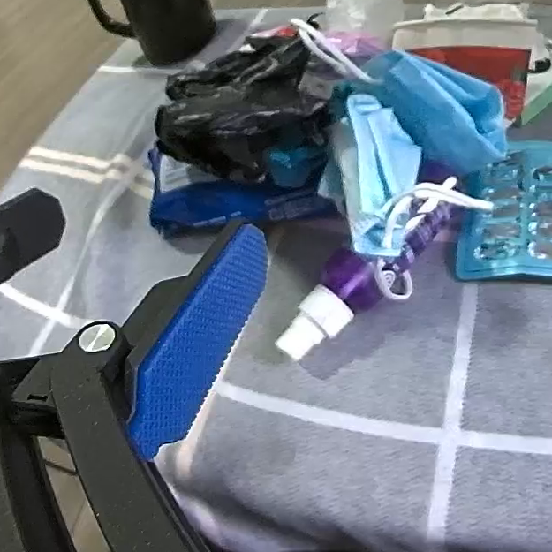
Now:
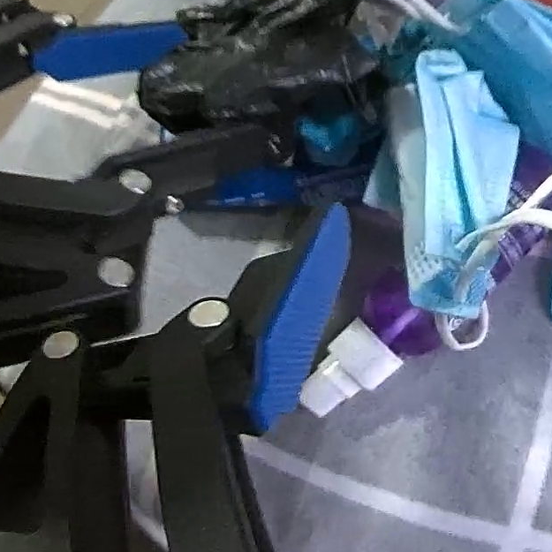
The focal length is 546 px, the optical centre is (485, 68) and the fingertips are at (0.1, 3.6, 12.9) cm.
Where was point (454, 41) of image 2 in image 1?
[372, 89]
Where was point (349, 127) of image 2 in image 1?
[303, 154]
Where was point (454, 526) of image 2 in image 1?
[403, 434]
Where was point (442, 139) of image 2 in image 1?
[368, 153]
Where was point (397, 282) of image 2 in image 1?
[346, 255]
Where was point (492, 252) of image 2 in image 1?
[411, 234]
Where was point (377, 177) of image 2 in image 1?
[327, 181]
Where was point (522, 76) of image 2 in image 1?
[420, 110]
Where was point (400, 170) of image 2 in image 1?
[343, 174]
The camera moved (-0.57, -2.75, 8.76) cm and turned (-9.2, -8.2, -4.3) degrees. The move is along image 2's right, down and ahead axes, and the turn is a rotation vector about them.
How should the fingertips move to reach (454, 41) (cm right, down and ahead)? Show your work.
Same point in image 1: (372, 89)
Lens distortion: small
Without the rotation = (372, 89) rotated by (9.2, 8.2, 4.3) degrees = (453, -4)
Parallax in y = -4 - 41 = -45 px
Pixels from centre = -4 - 68 = -72 px
Depth = (focal length * move down - pixels from centre * move ahead) / parallax = (546 * (-2.75) - (-72) * 8.76) / (-45) = (-1501.5 - (-630.72)) / (-45) = -870.78 / (-45) = 19.4 cm
Right of the camera = (x - centre x) * depth / focal length = (454 - 485) * 19.4 / 546 = -1.1 cm
Down from the camera = (y - centre y) * depth / focal length = (41 - 68) * 19.4 / 546 = -1.0 cm
From the fingertips = (right, down, depth) - fingertips = (-1.1, -1.0, 19.4) - (0.1, 3.6, 12.9) = (-1.2, -4.6, 6.5) cm
Between the fingers? no
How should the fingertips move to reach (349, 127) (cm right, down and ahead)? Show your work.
Same point in image 1: (303, 154)
Lens distortion: small
Without the rotation = (303, 154) rotated by (9.2, 8.2, 4.3) degrees = (385, 54)
Parallax in y = 54 - 127 = -73 px
Pixels from centre = 54 - 68 = -14 px
Depth = (focal length * move down - pixels from centre * move ahead) / parallax = (546 * (-2.75) - (-14) * 8.76) / (-73) = (-1501.5 - (-122.64)) / (-73) = -1378.86 / (-73) = 18.9 cm
Right of the camera ~ -4.9 cm
Down from the camera ~ 2.1 cm
From the fingertips = (right, down, depth) - fingertips = (-4.9, 2.1, 18.9) - (0.1, 3.6, 12.9) = (-5.0, -1.5, 6.0) cm
Between the fingers? no
